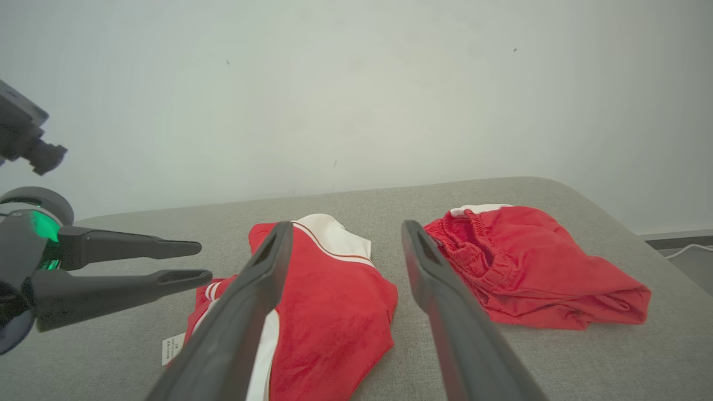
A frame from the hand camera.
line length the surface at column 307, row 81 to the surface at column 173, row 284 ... 49.6cm
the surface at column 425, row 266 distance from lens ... 8.4cm
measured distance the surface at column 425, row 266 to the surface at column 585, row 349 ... 24.7cm
